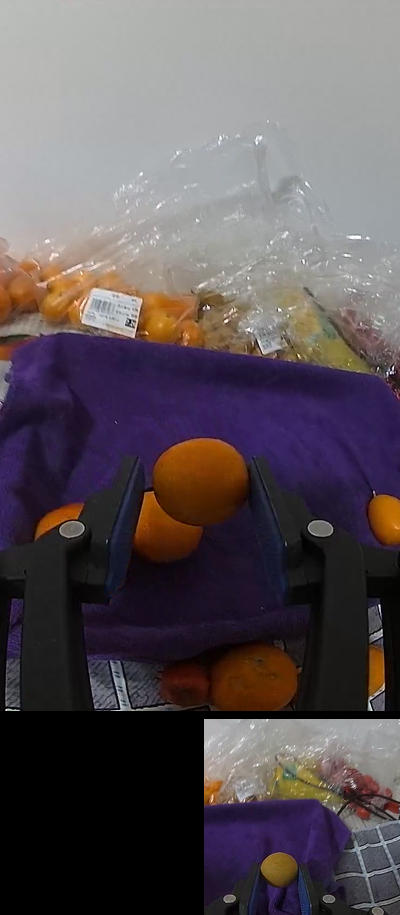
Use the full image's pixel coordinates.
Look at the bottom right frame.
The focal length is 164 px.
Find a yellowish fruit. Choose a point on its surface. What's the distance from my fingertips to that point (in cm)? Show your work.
Where the fingertips would meet: pixel (280, 871), depth ≈ 12.9 cm
Yellowish fruit: pixel (279, 869), depth ≈ 10.9 cm
Ahead = object depth - fingertip depth = 10.9 - 12.9 = -2.0 cm
Right of the fingertips ≈ -0.1 cm
Down from the fingertips ≈ -0.7 cm
Distance = √(ahead² + right² + down²) = √((-2.0)² + (-0.1)² + (-0.7)²) = 2.1 cm
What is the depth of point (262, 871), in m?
0.11
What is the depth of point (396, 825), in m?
0.19
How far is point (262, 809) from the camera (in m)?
0.24
